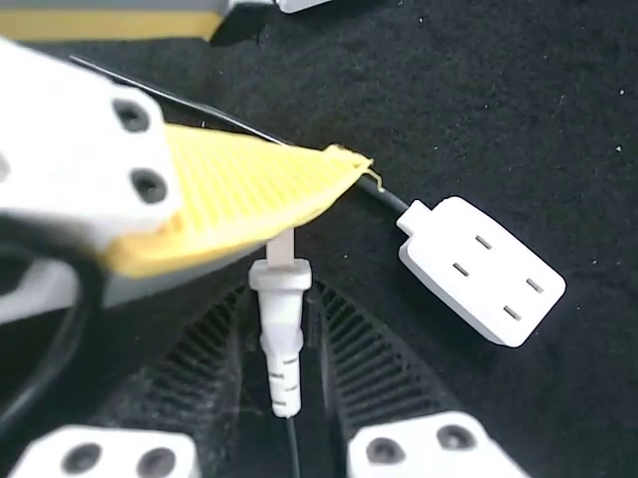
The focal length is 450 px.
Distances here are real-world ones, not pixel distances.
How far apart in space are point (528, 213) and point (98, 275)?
15.7 centimetres

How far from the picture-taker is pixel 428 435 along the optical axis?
0.075m

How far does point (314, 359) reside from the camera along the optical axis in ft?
0.537

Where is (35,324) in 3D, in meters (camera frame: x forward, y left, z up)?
(0.159, 0.097, -0.032)

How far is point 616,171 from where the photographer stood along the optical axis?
17.6cm

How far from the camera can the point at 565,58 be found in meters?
0.177

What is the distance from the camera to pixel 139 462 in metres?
0.068

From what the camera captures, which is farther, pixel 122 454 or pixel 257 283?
pixel 257 283

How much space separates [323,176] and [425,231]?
7.1 centimetres

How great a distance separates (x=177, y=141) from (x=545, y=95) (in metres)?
0.157

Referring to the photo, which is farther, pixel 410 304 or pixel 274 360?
pixel 410 304

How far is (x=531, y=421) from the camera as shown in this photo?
167mm

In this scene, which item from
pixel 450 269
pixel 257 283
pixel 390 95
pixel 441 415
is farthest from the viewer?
pixel 390 95

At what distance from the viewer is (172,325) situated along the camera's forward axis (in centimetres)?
16.2

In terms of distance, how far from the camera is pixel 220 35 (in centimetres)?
10.8

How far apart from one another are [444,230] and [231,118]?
0.285 ft

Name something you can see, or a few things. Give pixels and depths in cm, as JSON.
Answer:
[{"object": "socket", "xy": [482, 269], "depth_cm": 15.2}, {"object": "counter", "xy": [557, 119], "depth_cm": 17.6}, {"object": "plug", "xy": [283, 329], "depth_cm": 11.8}]

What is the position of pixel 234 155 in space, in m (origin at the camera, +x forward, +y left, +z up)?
(0.080, 0.014, 0.014)
